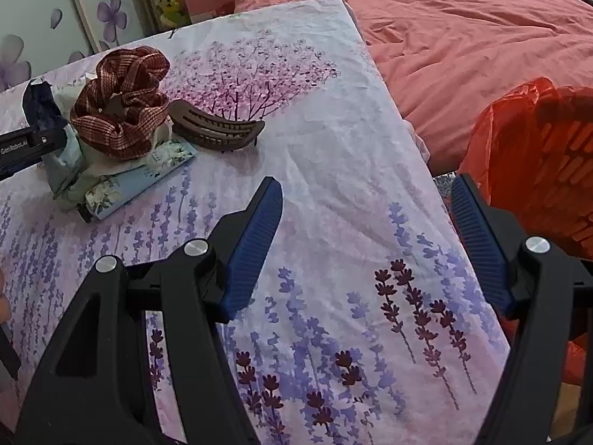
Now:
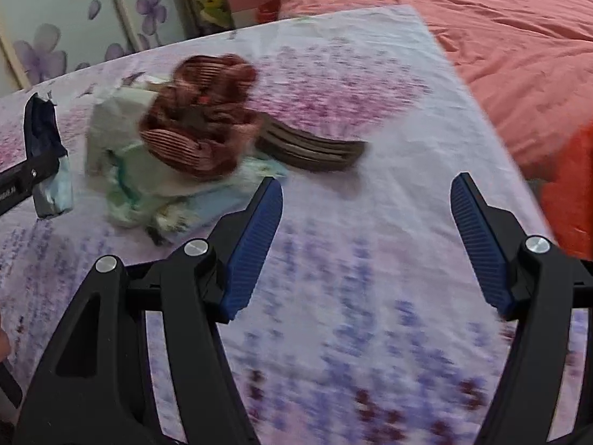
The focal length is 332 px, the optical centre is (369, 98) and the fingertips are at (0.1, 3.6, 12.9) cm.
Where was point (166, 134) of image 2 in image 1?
[90, 120]
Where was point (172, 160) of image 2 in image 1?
[95, 142]
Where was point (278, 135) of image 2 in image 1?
[192, 120]
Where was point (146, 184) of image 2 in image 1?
[77, 166]
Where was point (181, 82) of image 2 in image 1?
[103, 74]
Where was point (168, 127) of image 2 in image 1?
[92, 114]
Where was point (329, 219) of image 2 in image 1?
[227, 193]
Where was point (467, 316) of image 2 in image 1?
[344, 287]
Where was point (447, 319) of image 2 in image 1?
[325, 289]
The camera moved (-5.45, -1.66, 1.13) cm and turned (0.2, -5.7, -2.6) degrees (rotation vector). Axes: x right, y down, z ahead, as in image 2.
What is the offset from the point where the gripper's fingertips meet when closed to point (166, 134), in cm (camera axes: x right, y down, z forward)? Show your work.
In image 1: (90, 120)
Lens distortion: too large to triangulate
Estimated depth ≈ 19.3 cm
Right of the camera ≈ -13.8 cm
Down from the camera ≈ 2.5 cm
Offset = (right, down, depth) - fingertips = (-13.8, 2.5, 19.3) - (0.1, 3.6, 12.9) = (-13.9, -1.1, 6.4) cm
Would closing now pinch that exact spot? no
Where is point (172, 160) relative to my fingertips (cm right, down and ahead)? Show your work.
In image 1: (95, 142)
Lens distortion: noticeable, but triangulation still works here
Corrected for the turn = (95, 142) rotated by (-0.2, 5.7, 2.6) degrees = (145, 129)
Disparity in y = 129 - 160 = -31 px
Pixels from centre = 129 - 98 = 31 px
Depth = (focal length × move down - pixels from centre × move ahead) / disparity = (332 × (-1.66) - 31 × 1.13) / (-31) = (-551.12 - 35.03) / (-31) = -586.15 / (-31) = 18.9 cm
Right of the camera ≈ -13.1 cm
Down from the camera ≈ 4.1 cm
Offset = (right, down, depth) - fingertips = (-13.1, 4.1, 18.9) - (0.1, 3.6, 12.9) = (-13.2, 0.5, 6.0) cm
Would closing now pinch that exact spot? no
